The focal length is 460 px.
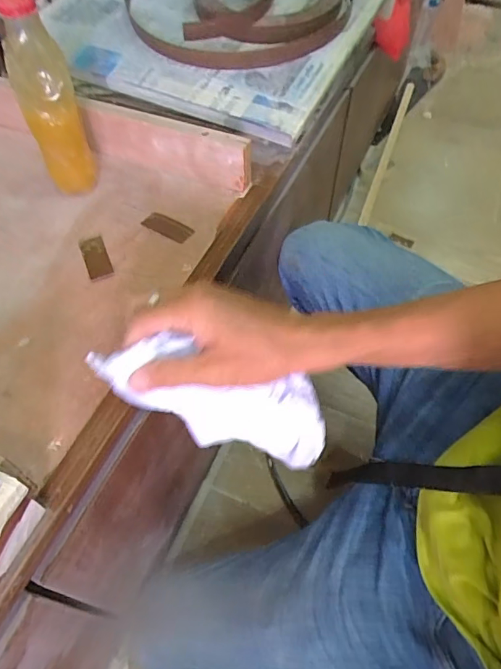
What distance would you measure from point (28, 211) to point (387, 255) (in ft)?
1.341

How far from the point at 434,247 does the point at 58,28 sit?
0.832 metres

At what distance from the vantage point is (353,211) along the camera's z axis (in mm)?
1151

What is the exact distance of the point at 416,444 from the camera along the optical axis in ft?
1.535

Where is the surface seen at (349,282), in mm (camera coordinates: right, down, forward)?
(118, -62, 547)

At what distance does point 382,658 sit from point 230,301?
12.66 inches

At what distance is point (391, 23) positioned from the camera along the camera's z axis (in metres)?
0.794

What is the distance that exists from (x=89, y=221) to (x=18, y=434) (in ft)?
0.772

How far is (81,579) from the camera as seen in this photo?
0.377 metres

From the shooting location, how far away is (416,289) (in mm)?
516

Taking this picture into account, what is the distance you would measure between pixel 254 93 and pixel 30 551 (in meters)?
0.518

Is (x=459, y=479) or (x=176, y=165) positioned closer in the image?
(x=459, y=479)

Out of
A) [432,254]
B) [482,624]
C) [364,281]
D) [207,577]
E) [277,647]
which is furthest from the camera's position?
[432,254]

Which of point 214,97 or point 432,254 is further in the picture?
point 432,254

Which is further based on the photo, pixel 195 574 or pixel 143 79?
pixel 143 79

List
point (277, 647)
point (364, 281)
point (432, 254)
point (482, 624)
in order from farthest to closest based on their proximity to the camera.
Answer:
point (432, 254), point (364, 281), point (277, 647), point (482, 624)

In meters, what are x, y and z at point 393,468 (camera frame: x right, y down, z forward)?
(0.135, 0.126, 0.430)

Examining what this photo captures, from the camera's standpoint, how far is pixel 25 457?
324mm

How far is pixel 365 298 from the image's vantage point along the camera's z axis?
528 mm

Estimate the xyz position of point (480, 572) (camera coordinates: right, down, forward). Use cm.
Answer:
(17.7, 18.3, 35.2)

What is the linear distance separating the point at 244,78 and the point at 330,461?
0.556m

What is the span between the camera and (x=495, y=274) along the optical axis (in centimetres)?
105.1

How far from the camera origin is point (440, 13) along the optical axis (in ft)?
5.192
